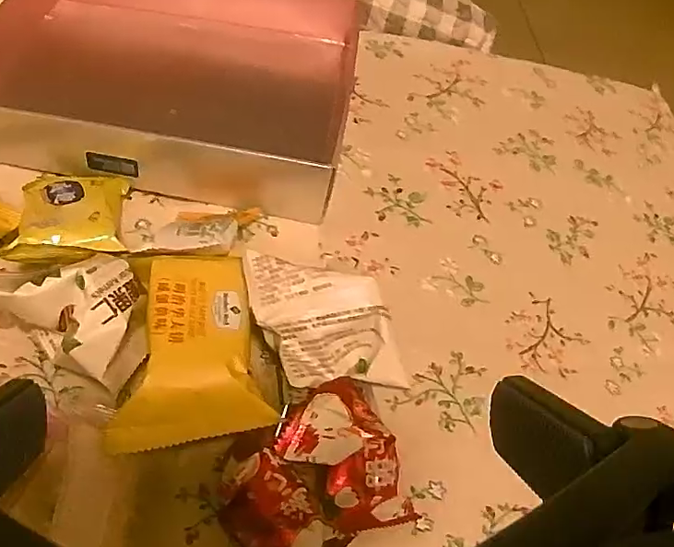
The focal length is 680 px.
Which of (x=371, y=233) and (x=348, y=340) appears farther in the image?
(x=371, y=233)

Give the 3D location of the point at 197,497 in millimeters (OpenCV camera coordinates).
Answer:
(-59, 99, 284)

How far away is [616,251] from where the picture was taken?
1.421 feet

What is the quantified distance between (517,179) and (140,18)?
1.018 feet

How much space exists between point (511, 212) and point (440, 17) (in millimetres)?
204

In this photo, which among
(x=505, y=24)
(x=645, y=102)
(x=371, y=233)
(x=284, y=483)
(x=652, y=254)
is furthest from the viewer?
(x=505, y=24)

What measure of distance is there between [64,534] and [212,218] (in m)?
0.18

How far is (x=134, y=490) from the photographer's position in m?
0.28

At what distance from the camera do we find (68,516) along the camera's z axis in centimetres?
26.6

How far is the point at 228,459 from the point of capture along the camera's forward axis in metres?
0.30

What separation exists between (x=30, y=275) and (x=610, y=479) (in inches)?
10.67

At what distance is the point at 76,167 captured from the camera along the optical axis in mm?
376

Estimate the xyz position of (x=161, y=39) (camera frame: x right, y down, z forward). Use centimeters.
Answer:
(-13.0, -17.6, 48.1)

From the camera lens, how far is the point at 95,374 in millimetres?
277

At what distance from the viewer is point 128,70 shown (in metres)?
0.45

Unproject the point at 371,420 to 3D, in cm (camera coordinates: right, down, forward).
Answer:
(1.5, 6.4, 29.3)

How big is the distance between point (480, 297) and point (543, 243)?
7.0 centimetres

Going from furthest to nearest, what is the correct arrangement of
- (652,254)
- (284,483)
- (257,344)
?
(652,254), (257,344), (284,483)

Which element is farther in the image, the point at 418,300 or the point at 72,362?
the point at 418,300

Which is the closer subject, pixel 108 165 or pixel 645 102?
pixel 108 165

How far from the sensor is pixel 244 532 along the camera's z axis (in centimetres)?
26.1

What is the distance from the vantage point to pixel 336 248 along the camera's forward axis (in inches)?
15.23

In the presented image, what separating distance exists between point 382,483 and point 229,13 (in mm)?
381
